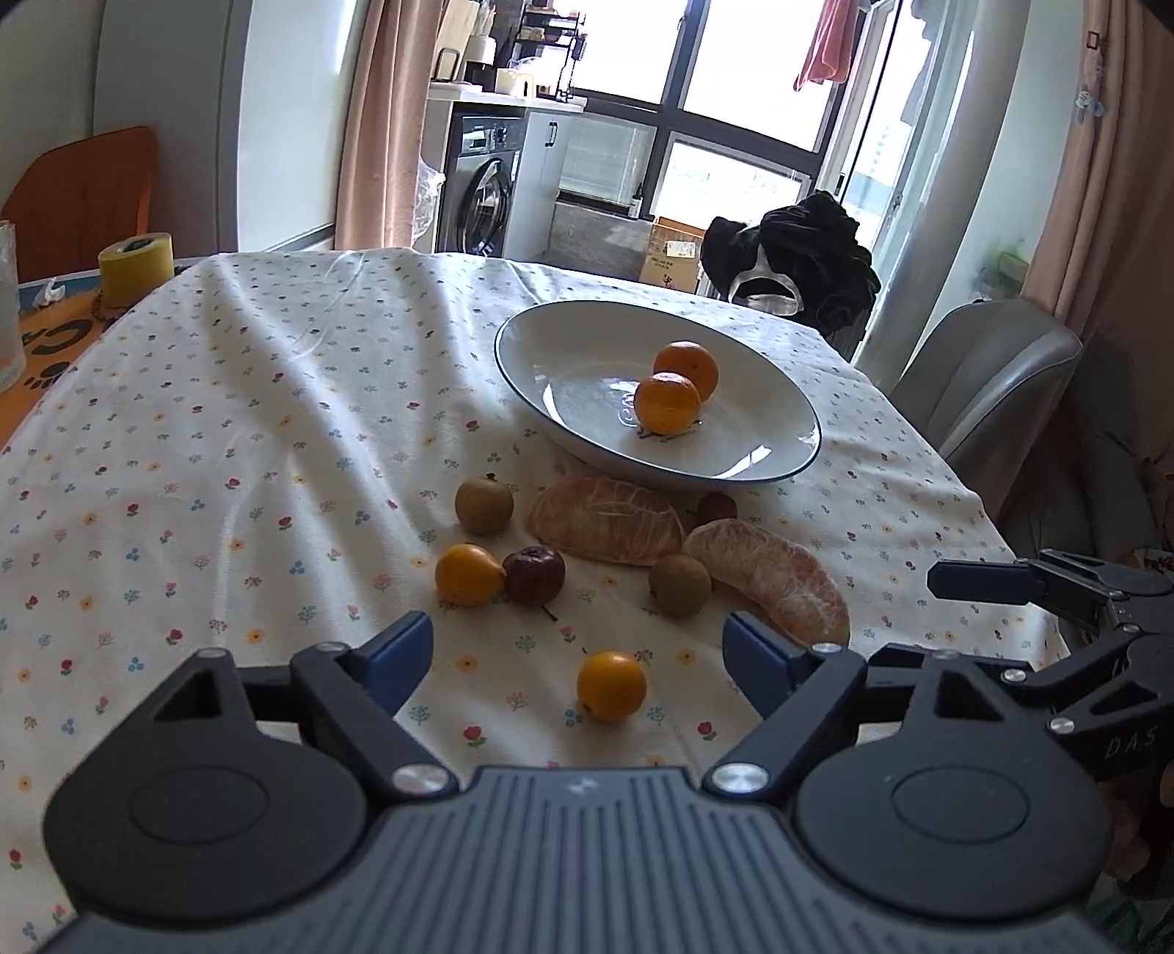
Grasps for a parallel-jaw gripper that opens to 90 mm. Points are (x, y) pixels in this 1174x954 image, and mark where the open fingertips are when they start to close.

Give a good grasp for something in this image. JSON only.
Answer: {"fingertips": [[601, 415], [712, 431]]}

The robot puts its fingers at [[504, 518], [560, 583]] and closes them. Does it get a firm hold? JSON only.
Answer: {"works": false, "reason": "finger_hits_object"}

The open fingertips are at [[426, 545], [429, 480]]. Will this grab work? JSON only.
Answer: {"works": false, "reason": "misses"}

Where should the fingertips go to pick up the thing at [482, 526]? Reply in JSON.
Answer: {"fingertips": [[433, 489], [538, 542]]}

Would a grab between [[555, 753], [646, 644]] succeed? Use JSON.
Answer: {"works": true}

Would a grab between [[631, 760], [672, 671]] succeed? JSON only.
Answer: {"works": false, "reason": "slips"}

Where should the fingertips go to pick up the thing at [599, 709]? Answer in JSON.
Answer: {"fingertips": [[551, 665], [662, 723]]}

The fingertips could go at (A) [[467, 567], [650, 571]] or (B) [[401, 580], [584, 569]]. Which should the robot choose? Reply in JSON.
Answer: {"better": "B", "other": "finger_hits_object"}

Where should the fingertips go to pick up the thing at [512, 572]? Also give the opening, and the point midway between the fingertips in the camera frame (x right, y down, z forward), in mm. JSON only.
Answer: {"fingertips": [[493, 547], [503, 627]], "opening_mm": 41, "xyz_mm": [-34, 39, 219]}

